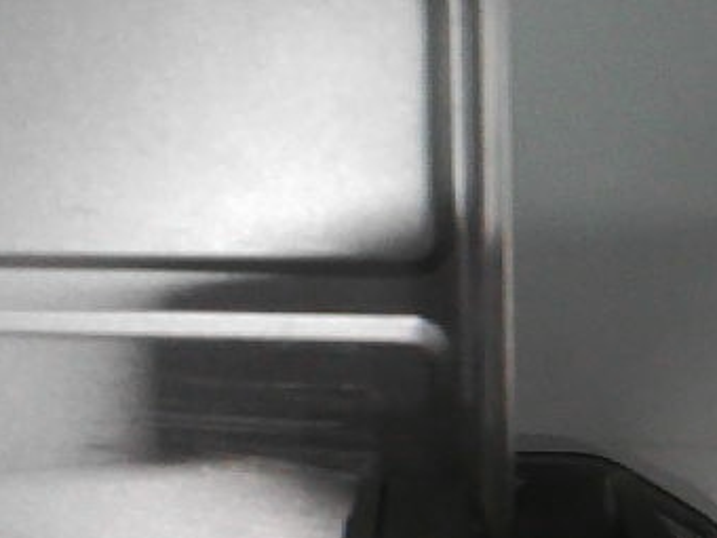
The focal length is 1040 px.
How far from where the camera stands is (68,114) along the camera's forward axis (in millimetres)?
147

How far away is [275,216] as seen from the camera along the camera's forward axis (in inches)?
5.62

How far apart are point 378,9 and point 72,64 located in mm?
43

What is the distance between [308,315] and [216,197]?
20 mm

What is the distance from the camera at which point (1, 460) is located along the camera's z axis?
159mm

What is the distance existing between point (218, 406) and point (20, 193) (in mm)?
40

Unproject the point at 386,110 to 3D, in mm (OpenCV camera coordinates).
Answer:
(4, -21, 137)

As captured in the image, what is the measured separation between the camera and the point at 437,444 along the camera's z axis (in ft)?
0.424

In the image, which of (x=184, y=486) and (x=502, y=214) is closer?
(x=502, y=214)

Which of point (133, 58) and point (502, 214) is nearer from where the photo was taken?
point (502, 214)

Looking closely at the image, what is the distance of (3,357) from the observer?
0.504ft

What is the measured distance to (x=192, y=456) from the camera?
152mm

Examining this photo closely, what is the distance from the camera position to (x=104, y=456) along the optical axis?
15.6 centimetres

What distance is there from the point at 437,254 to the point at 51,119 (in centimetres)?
5.6

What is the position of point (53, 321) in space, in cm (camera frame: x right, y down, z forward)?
(-4.2, 0.7, 15.0)

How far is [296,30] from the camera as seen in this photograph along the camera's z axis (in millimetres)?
139

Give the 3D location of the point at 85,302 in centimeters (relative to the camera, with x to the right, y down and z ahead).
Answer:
(-3.7, 0.5, 15.0)

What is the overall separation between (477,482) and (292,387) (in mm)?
40

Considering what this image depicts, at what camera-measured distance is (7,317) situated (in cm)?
15.2

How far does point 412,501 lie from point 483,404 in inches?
0.82

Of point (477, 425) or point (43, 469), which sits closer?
point (477, 425)
